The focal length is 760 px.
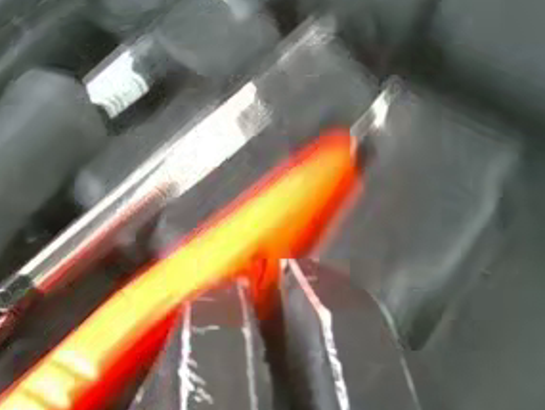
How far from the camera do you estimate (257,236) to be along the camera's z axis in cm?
10.6

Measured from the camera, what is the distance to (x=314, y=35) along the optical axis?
14.0cm

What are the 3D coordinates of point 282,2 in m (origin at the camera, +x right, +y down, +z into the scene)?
(0.002, -0.038, 0.148)

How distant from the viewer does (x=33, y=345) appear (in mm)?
102

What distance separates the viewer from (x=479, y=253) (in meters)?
0.111

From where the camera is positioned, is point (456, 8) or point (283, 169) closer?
point (283, 169)

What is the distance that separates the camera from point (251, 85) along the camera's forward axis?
12.9cm

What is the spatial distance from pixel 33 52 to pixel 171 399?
0.084m

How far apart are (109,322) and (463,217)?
0.177ft

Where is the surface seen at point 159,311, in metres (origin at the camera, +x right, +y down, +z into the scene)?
(-0.014, 0.013, 0.093)

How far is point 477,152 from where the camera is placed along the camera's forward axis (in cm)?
12.2

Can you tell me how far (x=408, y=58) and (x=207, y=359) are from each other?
0.093 metres

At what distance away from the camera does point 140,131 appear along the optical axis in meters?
0.125

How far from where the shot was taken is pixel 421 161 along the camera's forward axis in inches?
4.76

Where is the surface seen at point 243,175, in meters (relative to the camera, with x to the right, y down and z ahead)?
(-0.005, -0.005, 0.118)

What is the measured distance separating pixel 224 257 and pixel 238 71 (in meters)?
0.043

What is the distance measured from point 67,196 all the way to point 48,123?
0.012m

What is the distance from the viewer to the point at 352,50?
0.142 meters

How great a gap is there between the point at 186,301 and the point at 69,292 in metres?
0.024
